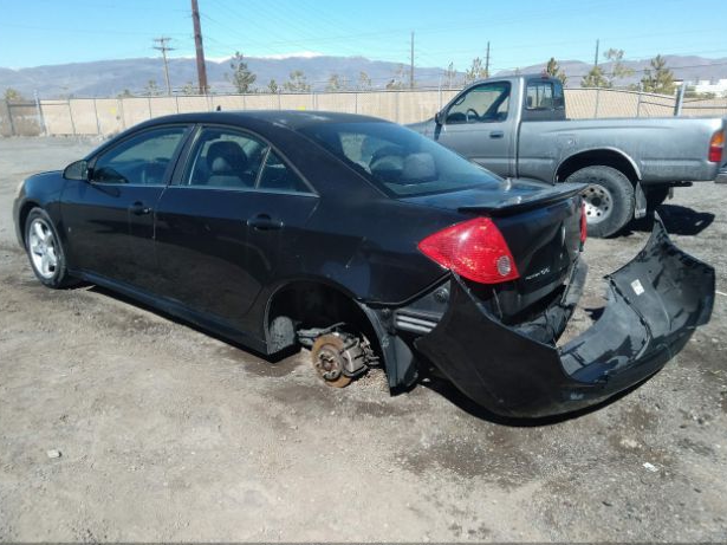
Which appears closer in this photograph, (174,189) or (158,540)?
(158,540)

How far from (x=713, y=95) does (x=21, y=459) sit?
2790 centimetres

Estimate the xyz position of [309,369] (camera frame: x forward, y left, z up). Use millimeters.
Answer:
(3731, 361, -643)

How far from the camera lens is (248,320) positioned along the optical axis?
3.53 meters

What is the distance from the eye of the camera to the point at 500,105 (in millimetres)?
7685

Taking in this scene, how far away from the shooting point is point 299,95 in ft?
93.7

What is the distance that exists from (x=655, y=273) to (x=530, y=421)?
140cm

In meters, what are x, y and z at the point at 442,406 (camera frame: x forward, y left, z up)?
(3.25, -0.46, -0.77)

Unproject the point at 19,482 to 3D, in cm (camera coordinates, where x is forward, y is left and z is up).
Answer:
(264, 162, -99)

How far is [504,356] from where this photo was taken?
8.31ft

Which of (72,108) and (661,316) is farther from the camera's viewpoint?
(72,108)

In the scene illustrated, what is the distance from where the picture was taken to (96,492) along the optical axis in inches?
101

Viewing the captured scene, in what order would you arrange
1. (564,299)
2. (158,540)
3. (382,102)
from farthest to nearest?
1. (382,102)
2. (564,299)
3. (158,540)

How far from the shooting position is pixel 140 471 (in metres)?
2.73

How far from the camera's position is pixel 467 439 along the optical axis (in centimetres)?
295

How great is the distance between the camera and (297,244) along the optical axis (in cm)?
312

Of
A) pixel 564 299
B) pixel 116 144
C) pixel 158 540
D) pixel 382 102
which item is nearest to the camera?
pixel 158 540

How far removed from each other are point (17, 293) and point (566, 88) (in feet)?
85.3

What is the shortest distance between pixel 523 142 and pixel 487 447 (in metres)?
5.38

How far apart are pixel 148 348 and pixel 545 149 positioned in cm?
539

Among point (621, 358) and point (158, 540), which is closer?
point (158, 540)

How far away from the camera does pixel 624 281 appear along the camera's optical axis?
373 centimetres

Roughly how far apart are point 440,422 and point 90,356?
8.22 feet
